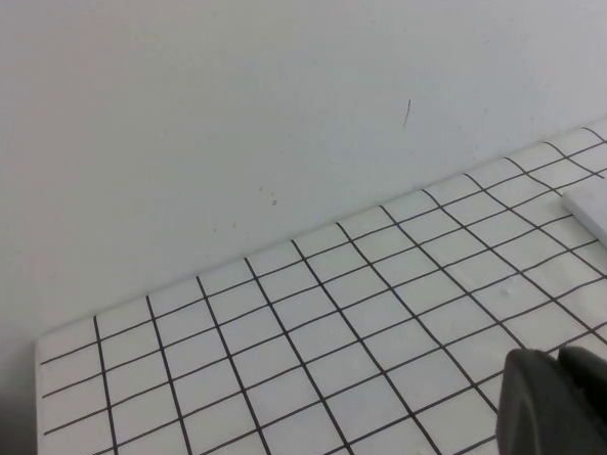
<question>camera to pixel <343, 450> distance pls
I need it in millimeters. Leave out the unit.</question>
<answer>424</answer>
<question>camera to pixel <247, 170> distance pls
I need it in millimeters. Leave out the unit.</question>
<answer>570</answer>
<question>camera to pixel <162, 106> distance pls
I need it in millimeters. Leave out the unit.</question>
<answer>503</answer>
<question>camera to pixel <179, 176> distance pls
I need it in millimeters. Leave out the unit.</question>
<answer>545</answer>
